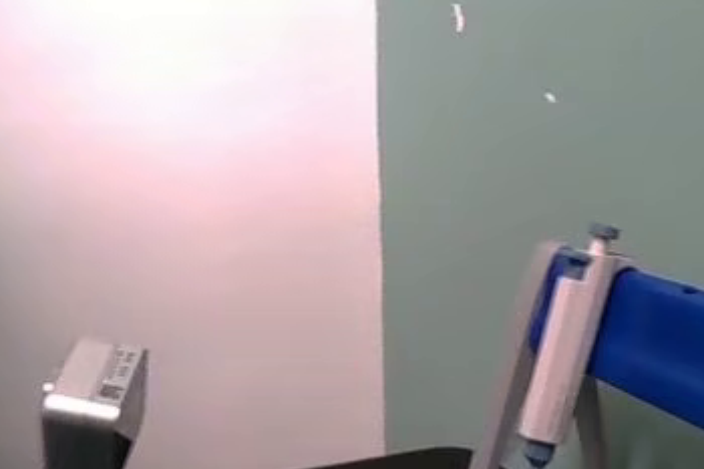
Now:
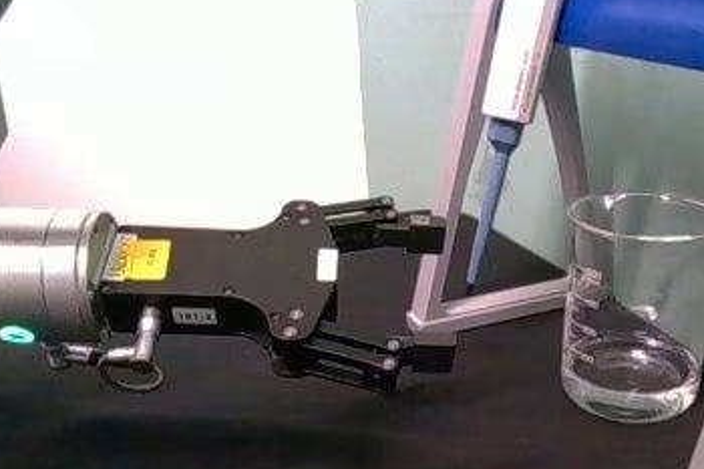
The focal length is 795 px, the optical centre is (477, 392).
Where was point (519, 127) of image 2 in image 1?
[553, 447]
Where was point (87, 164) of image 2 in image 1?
hidden
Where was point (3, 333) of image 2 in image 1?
out of view
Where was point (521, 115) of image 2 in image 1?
[556, 437]
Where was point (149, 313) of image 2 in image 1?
out of view
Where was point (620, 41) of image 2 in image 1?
[649, 391]
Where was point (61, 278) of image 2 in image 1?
out of view
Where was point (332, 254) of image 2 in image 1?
out of view
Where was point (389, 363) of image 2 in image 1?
out of view
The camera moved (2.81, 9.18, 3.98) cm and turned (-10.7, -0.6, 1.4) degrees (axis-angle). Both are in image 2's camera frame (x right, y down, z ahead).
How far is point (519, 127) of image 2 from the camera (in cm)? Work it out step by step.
Same point in image 1: (553, 447)
Lens distortion: small
Without the rotation = (553, 447) rotated by (10.7, 0.6, -1.4) degrees = (561, 296)
Disparity in y = 296 - 127 = 169 px
Pixels from centre = 296 - 392 = -96 px
Depth = (focal length × move down - pixels from centre × move ahead) / disparity = (795 × 9.18 - (-96) × 3.98) / 169 = (7298.1 - (-382.08)) / 169 = 7680.18 / 169 = 45.4 cm
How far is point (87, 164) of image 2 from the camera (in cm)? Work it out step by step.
Same point in image 1: hidden, so can't triangulate
Estimated depth ≈ 95.6 cm
